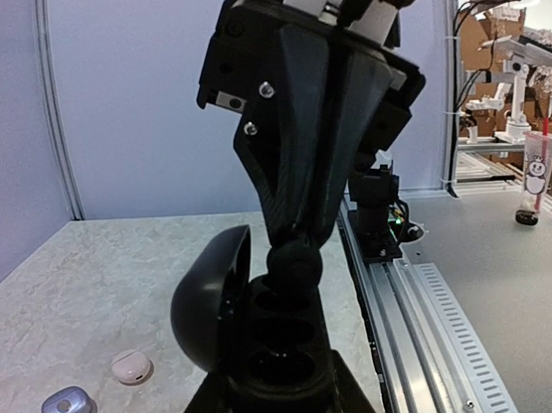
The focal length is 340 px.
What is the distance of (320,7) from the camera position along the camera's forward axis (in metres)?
0.128

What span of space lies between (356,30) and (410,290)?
0.426m

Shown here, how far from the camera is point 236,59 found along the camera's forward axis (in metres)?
0.141

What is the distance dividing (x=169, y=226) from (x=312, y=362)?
720mm

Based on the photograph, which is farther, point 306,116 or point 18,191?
point 18,191

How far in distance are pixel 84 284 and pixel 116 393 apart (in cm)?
28.0

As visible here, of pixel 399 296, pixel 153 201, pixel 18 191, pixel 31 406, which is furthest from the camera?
pixel 153 201

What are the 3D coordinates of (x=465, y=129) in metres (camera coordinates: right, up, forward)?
(0.722, 0.286, 1.124)

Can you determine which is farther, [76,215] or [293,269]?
[76,215]

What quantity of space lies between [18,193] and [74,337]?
0.446m

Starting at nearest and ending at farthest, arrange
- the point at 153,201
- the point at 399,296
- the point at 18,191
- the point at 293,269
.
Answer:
the point at 293,269 < the point at 399,296 < the point at 18,191 < the point at 153,201

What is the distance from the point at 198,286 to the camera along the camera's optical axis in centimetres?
7.0

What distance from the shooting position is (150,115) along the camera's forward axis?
771mm

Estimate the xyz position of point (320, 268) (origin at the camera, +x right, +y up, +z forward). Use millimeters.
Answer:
(13, -18, 96)

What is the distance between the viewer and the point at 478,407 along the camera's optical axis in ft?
0.871

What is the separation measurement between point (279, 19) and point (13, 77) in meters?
0.830

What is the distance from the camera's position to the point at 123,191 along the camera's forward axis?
33.68 inches

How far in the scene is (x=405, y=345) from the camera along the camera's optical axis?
372 millimetres

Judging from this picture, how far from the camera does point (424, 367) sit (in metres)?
0.336

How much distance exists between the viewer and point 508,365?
303 mm

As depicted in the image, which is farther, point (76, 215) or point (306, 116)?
point (76, 215)

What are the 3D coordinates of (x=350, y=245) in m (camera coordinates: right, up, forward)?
(0.139, -0.074, 0.619)

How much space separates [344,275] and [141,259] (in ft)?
1.250
